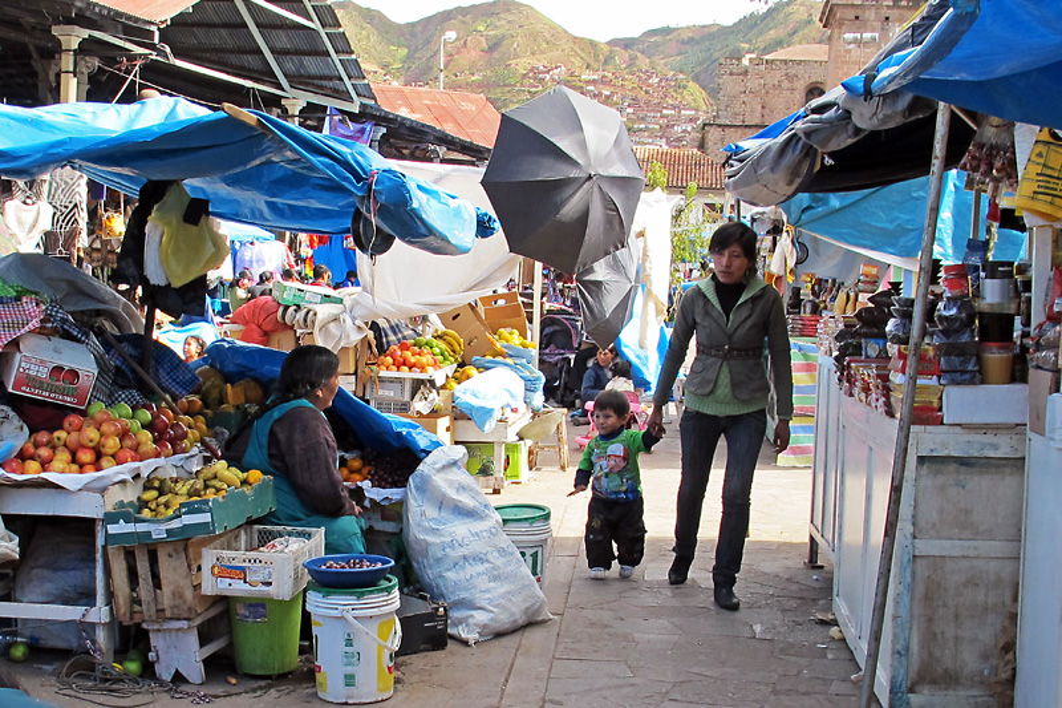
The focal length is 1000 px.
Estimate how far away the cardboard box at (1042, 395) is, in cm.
337.5
